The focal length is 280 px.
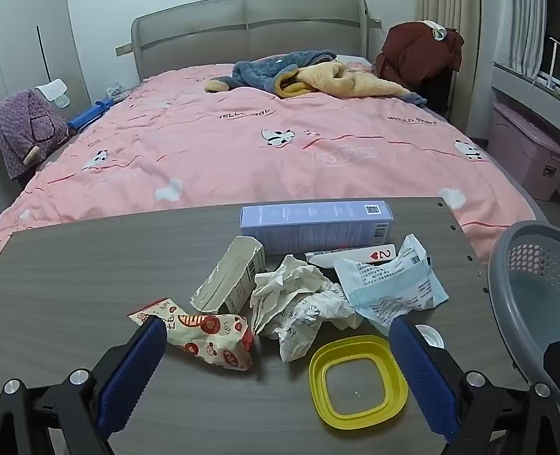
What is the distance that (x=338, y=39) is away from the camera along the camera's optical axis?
1798mm

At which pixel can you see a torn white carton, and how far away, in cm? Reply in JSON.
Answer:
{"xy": [232, 277], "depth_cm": 22.7}

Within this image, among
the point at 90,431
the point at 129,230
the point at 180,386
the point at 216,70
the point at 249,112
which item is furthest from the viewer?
the point at 216,70

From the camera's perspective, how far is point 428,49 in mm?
1116

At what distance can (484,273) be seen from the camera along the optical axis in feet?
0.82

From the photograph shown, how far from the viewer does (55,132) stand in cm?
115.3

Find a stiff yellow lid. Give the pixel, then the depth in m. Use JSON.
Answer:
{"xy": [358, 385], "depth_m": 0.185}

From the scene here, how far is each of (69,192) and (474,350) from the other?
87.4cm

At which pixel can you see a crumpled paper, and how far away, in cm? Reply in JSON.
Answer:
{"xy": [299, 306], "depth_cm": 19.5}

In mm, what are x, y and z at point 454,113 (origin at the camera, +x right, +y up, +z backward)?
(1336, 902, -1692)

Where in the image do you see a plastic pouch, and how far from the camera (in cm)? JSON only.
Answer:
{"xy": [389, 292], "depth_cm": 20.1}

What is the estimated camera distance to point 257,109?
0.85 m

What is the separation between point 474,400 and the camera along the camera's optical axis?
1.97 inches

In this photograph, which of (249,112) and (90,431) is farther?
(249,112)

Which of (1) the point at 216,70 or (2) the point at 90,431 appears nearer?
(2) the point at 90,431

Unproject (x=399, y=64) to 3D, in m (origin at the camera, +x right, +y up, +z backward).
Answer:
(0.692, 0.967, -1.305)

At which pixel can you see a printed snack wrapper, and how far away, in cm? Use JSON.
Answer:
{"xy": [209, 342], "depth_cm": 19.2}

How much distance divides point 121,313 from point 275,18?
7.333 ft

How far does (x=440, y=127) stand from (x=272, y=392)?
3.073 ft

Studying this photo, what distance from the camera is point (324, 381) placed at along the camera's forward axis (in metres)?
0.19

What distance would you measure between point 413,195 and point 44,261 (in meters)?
0.63

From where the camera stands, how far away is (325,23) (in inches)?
67.41

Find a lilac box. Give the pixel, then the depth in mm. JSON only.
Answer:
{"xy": [317, 229], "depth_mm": 266}
